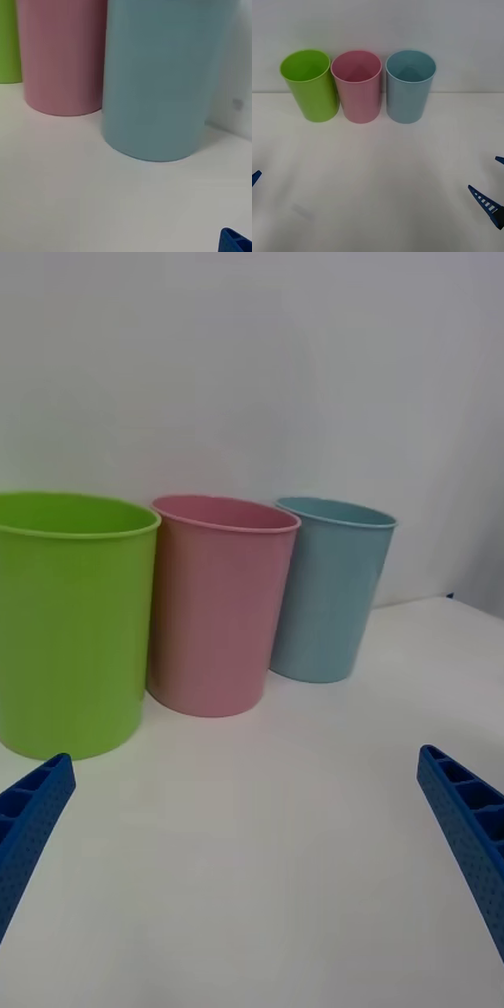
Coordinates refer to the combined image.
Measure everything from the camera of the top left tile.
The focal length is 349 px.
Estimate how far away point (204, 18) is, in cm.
36.3
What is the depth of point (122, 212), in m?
0.393
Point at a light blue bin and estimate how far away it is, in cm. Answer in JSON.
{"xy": [167, 68], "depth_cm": 39.9}
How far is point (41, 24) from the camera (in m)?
0.483
